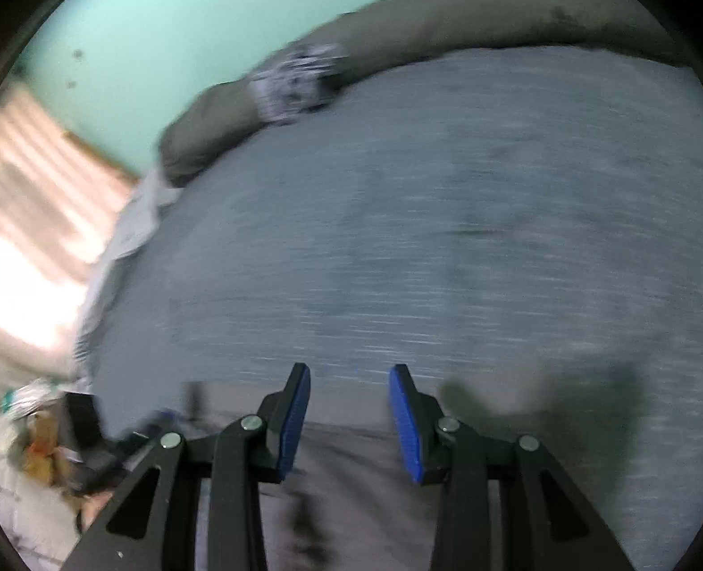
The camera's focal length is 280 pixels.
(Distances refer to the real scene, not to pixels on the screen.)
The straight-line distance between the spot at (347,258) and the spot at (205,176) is 0.799 m.
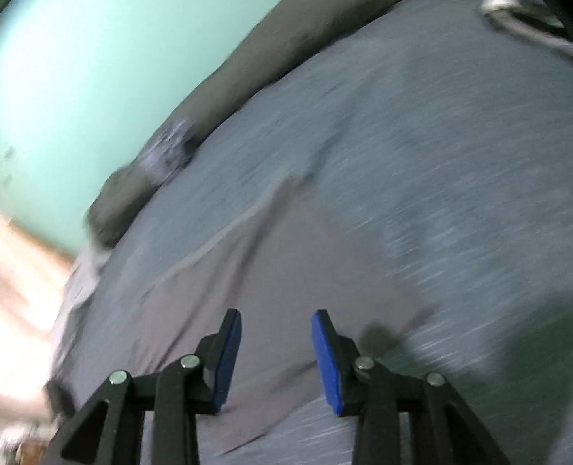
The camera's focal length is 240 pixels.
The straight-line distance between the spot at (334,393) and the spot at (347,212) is 0.172 m.
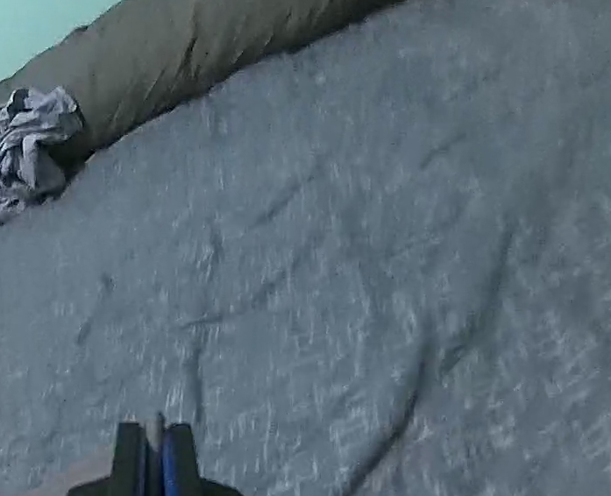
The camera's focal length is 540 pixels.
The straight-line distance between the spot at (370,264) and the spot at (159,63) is 0.549 m.
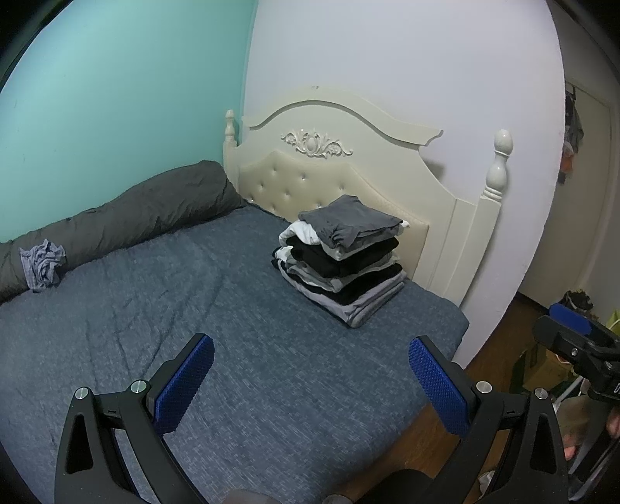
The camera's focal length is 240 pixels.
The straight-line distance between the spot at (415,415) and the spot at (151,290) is 0.850 m.
